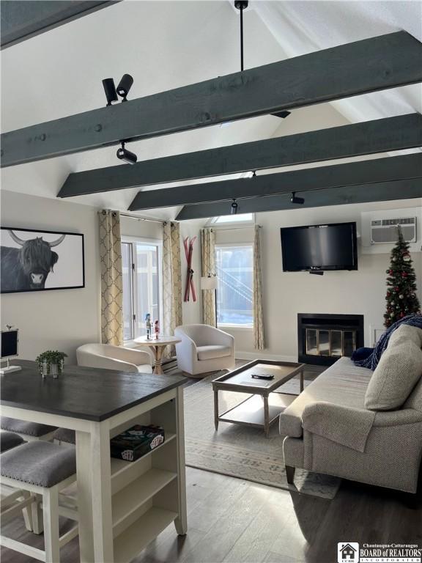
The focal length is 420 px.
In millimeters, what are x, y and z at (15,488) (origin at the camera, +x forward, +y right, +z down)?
(2500, -1167, 1237)

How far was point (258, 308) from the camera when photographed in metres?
7.23

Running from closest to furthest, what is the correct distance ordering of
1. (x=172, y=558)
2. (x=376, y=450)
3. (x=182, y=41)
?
(x=172, y=558)
(x=376, y=450)
(x=182, y=41)

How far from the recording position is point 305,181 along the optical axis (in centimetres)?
442

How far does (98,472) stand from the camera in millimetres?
1925

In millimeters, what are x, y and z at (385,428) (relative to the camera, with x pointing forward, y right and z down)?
(2766, 1151, 971)

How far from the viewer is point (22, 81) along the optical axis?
3525 millimetres

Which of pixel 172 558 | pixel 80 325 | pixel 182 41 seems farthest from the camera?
pixel 80 325

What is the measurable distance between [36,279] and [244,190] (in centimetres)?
250

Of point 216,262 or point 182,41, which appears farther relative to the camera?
point 216,262

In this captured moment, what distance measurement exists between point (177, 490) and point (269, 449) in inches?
55.2

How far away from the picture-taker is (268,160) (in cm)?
352

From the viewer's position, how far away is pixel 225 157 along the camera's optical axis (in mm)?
3760

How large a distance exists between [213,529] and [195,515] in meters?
0.19

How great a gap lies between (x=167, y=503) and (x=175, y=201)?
3.76 metres

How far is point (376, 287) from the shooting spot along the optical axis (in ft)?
21.2

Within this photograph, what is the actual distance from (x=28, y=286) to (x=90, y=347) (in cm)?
102

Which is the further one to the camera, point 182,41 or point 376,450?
point 182,41

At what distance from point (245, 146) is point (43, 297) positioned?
2765mm

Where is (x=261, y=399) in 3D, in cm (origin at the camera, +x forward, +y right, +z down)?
(489, 60, 138)

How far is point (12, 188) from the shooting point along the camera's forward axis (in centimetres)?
435

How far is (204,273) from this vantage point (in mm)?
7668

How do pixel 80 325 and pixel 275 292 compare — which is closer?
pixel 80 325
